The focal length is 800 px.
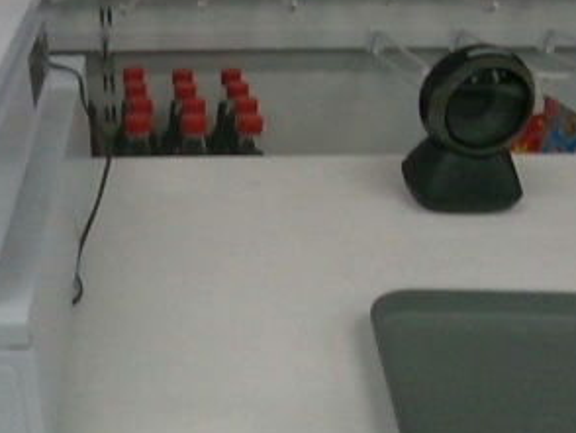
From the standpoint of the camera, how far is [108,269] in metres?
0.585

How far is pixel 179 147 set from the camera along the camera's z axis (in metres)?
0.973

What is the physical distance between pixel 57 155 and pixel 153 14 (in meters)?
0.704

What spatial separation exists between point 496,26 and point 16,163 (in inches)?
39.03

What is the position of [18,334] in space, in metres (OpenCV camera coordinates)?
(-0.120, 0.052, 0.337)

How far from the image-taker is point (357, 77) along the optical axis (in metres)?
1.251

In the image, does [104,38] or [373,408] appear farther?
[104,38]

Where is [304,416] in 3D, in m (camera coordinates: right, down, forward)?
(0.010, 0.116, 0.451)

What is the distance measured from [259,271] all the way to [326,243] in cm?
7.1

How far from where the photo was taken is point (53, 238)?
16.92 inches

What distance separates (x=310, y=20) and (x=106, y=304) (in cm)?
75.4

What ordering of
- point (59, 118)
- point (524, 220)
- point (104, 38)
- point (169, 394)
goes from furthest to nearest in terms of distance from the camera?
point (104, 38) > point (524, 220) > point (59, 118) > point (169, 394)

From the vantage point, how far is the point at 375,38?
1219mm

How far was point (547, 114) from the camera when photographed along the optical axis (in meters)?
1.140

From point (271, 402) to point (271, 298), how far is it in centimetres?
11.5

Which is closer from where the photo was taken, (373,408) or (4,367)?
(4,367)

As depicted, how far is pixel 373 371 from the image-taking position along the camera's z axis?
496 mm

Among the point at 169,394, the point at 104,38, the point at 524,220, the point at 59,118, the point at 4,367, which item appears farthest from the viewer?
the point at 104,38

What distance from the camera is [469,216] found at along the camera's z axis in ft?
2.304

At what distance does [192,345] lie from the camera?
1.658 feet

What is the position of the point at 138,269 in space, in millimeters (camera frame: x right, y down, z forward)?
(-114, 40, 588)

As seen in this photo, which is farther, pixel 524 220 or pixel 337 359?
pixel 524 220

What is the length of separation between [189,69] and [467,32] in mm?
415
